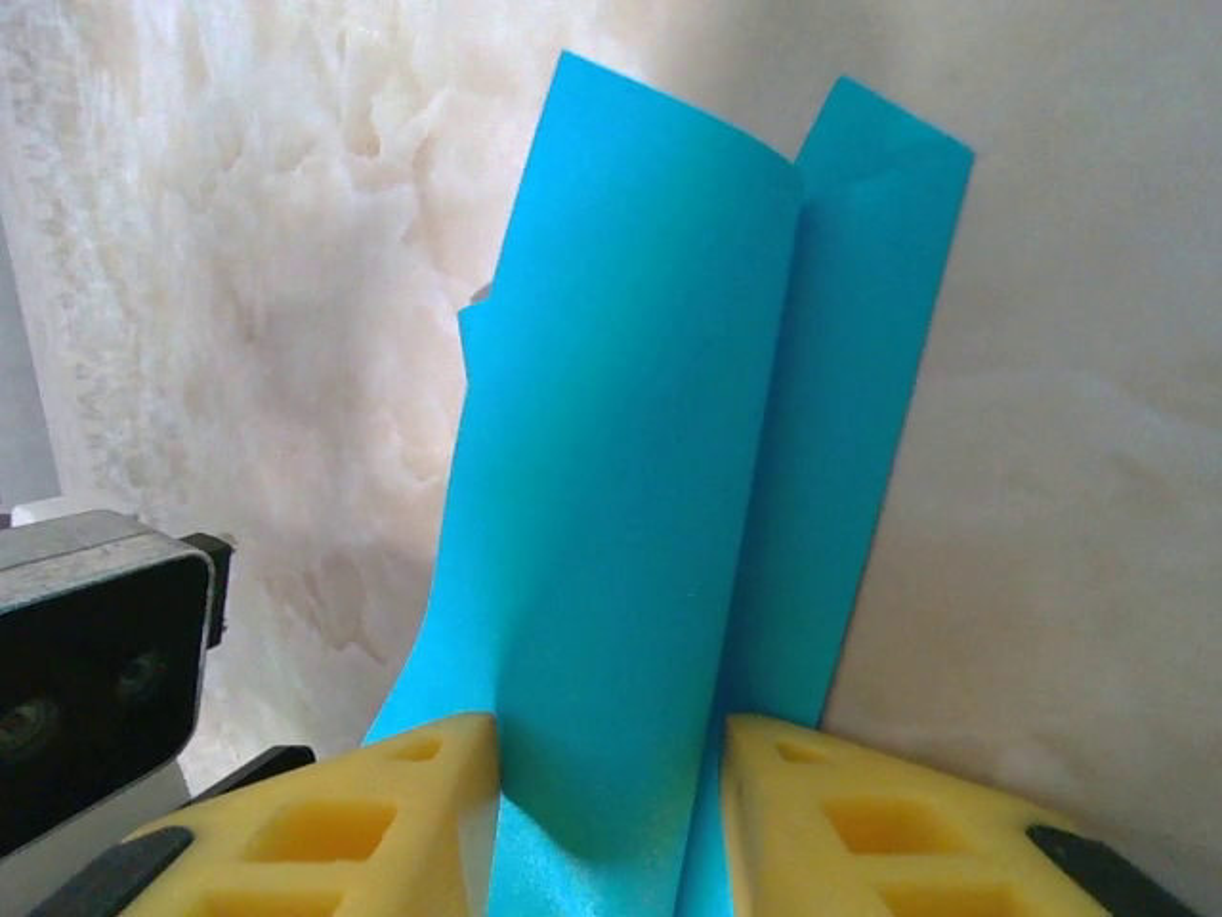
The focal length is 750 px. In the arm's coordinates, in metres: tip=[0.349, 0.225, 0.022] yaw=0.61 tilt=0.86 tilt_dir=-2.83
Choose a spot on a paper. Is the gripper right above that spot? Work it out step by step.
Paper: pixel (625, 362)
Where the gripper would land: (616, 750)
Gap right in the image ~ 0.005 m
Gap up in the image ~ 0.049 m
Image right, in the arm's axes = (cos(yaw), sin(yaw)) = (cos(0.61), sin(0.61)) = (0.820, 0.573)
Image up, in the arm's axes = (-sin(yaw), cos(yaw)) = (-0.573, 0.820)
Move = gap right * image right + gap up * image up = 0.005 * (0.820, 0.573) + 0.049 * (-0.573, 0.820) = (-0.024, 0.043) m
Goal = tip + move = (0.349, 0.225) + (-0.024, 0.043) = (0.325, 0.268) m
Length of the move = sqrt((-0.024)**2 + 0.043**2) = 0.049 m
Lined up (within 0.02 m)? 0.049 >= 0.02, so no
